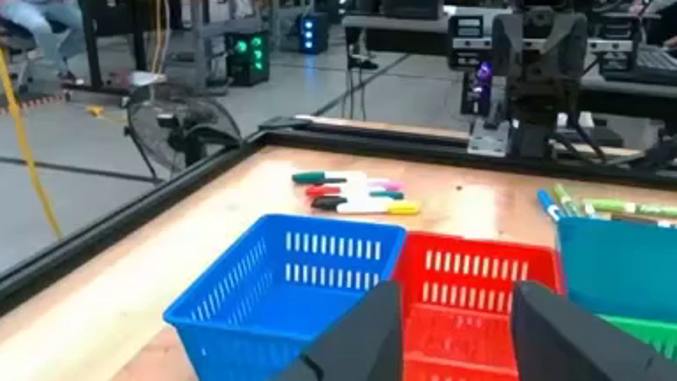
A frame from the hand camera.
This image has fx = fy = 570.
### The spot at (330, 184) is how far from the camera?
about 0.681 m

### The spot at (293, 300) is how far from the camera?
about 0.440 m

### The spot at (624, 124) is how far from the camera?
about 1.008 m

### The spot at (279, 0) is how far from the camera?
about 4.685 m

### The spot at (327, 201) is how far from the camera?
about 0.615 m

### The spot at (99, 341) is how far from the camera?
about 0.401 m

